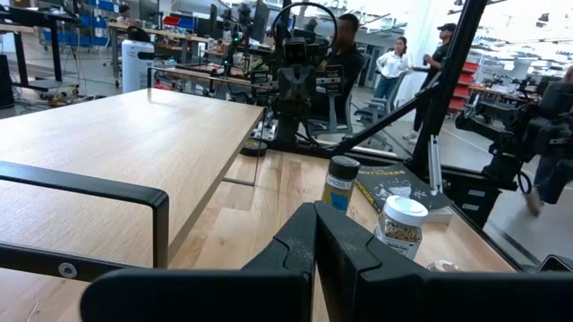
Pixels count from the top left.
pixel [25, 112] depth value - 114.4in
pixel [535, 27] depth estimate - 129.2in
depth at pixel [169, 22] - 138.2in
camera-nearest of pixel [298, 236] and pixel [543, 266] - pixel [298, 236]
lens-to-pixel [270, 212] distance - 18.1in
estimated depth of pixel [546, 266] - 15.0in
